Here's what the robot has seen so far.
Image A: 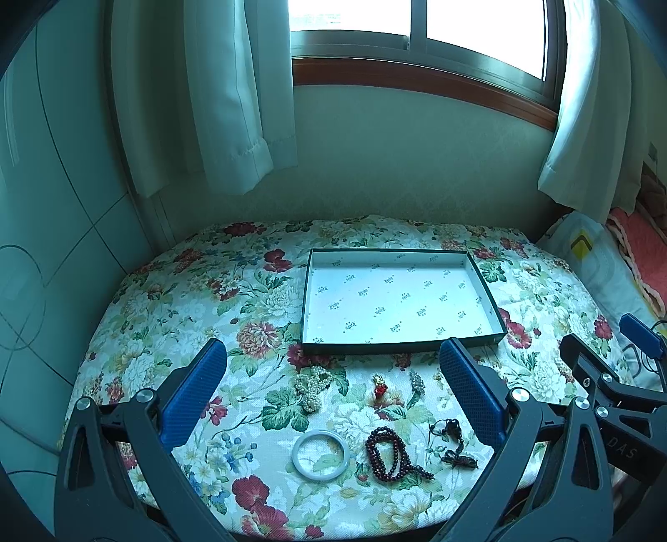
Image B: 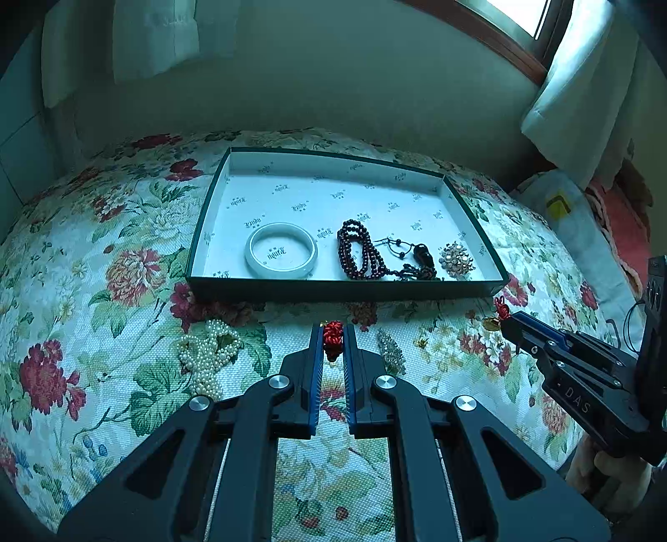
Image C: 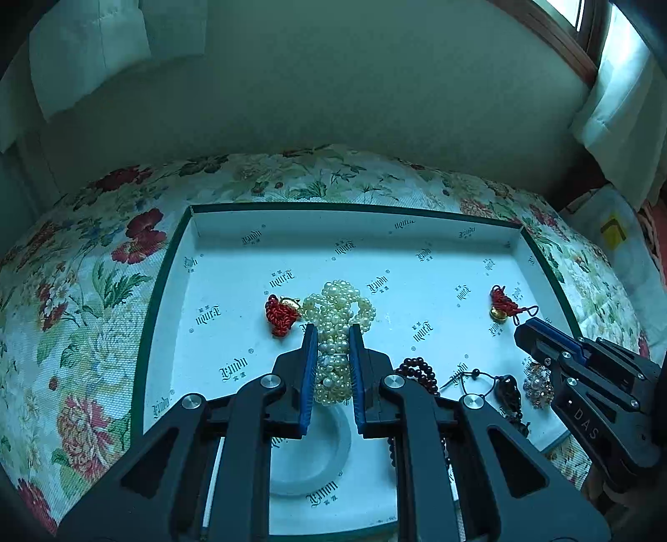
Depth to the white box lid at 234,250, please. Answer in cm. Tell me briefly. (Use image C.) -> About 19.5cm.
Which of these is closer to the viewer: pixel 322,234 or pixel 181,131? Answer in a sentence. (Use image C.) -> It looks like pixel 322,234 is nearer.
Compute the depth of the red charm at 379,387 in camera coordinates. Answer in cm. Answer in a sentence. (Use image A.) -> It's 31.4cm away.
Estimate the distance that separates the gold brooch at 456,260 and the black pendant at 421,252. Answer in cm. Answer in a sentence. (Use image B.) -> I get 4.8cm.
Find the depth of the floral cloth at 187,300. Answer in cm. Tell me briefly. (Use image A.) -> Roughly 43.8cm from the viewpoint.
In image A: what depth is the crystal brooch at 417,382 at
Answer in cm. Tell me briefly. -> 32.4cm or so.
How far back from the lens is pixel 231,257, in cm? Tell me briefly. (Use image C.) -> Estimated at 19.1cm.
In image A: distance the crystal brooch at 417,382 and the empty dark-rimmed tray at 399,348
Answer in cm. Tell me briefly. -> Roughly 5.6cm.
